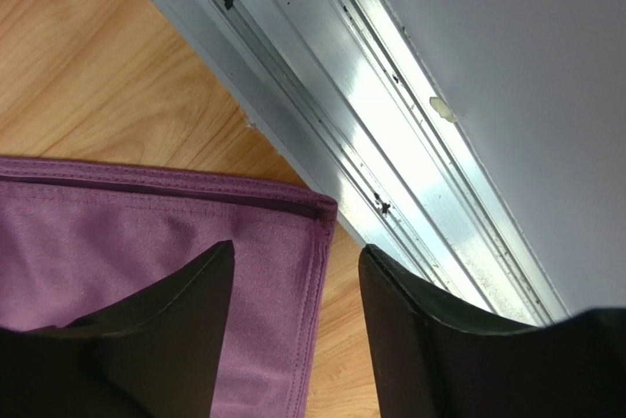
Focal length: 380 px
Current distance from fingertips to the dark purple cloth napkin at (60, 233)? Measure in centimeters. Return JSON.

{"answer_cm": 9.8}

